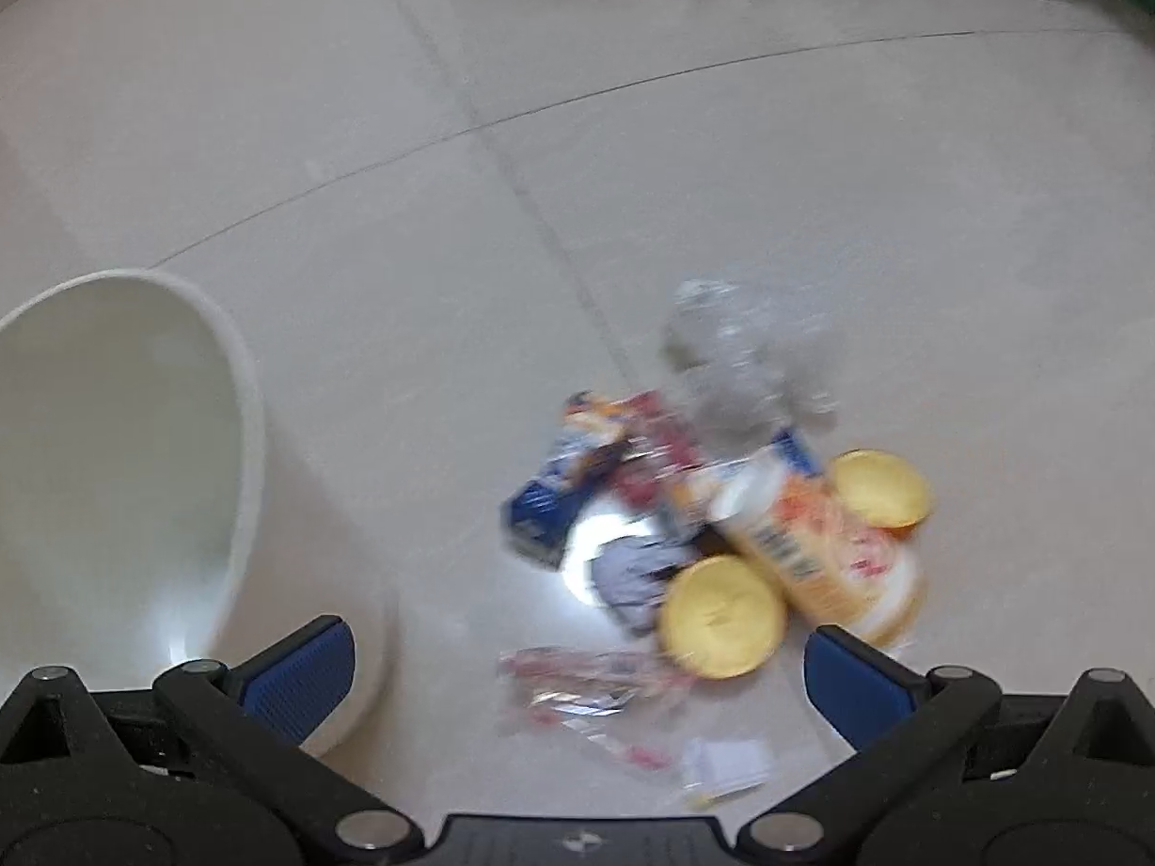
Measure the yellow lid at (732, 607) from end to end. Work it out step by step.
Actual span: about 7.5 cm
Opposite edges: (678, 662), (762, 578)
Span in pixels = sqrt((762 - 678)^2 + (662 - 578)^2) = 119 px
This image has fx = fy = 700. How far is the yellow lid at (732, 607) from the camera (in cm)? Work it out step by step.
Depth = focal length * actual span / span in pixels = 700 * 7.5 / 119 = 44.1 cm
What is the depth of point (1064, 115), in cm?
71.3
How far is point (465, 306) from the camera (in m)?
0.577
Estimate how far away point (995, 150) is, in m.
0.669
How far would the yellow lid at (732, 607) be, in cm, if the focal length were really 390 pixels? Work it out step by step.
Depth = focal length * actual span / span in pixels = 390 * 7.5 / 119 = 24.6 cm
